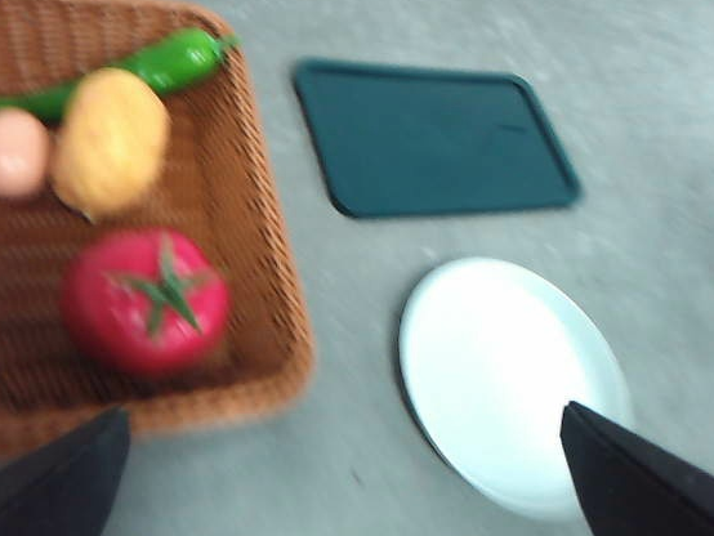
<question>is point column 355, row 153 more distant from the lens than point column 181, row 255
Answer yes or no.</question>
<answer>Yes</answer>
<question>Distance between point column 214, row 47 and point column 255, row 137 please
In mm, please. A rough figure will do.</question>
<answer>75 mm</answer>
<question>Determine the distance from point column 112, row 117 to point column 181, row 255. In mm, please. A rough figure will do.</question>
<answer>97 mm</answer>
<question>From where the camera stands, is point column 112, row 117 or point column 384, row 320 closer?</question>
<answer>Point column 112, row 117</answer>
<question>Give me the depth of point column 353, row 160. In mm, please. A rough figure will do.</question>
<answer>495 mm</answer>
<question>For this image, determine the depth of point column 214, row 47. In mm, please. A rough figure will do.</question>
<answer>405 mm</answer>
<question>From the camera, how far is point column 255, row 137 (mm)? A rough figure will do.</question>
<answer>387 mm</answer>
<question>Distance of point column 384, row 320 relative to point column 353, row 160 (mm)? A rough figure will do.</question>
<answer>146 mm</answer>
